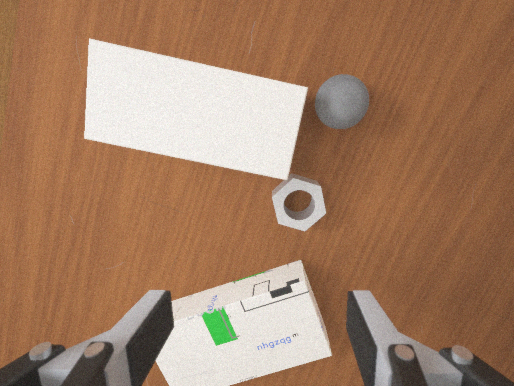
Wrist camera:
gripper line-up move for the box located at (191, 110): left by 46mm, up by 81mm
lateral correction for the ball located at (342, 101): right by 48mm
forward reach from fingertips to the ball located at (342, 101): 85mm
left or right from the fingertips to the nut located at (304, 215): right
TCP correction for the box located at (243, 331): left by 22mm, down by 91mm
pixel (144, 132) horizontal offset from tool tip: left by 76mm
